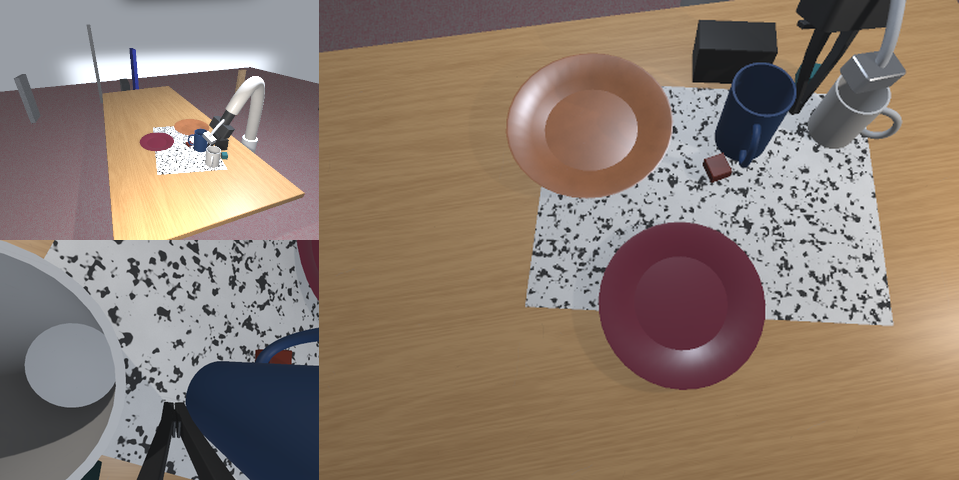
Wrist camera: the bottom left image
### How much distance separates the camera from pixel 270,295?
It's about 169 mm away.

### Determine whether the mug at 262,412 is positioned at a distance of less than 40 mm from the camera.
no

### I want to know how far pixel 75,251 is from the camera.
That's 116 mm.

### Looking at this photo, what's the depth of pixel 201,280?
It's about 146 mm away.

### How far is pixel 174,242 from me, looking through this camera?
Its depth is about 137 mm.

